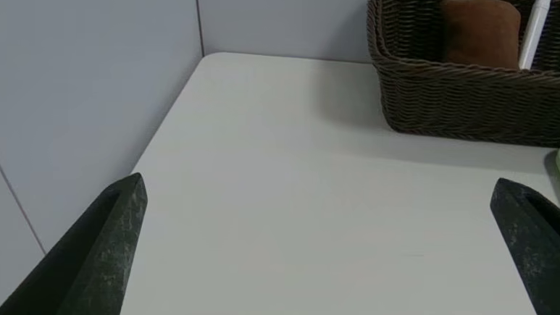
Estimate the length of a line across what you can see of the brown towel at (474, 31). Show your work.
Physical size ≈ 7.7 cm
Edges: (445, 29), (518, 34)
Size in the image = √((518 − 445)² + (34 − 29)²) = 73 px
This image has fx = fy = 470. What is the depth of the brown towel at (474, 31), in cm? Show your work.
Depth = focal length × physical size / size in the image = 470 × 7.7 / 73 = 49.6 cm
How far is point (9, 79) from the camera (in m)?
0.304
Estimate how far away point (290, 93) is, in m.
0.584
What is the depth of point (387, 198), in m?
0.444
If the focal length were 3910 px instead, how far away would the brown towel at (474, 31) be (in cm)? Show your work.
Depth = focal length × physical size / size in the image = 3910 × 7.7 / 73 = 412.4 cm
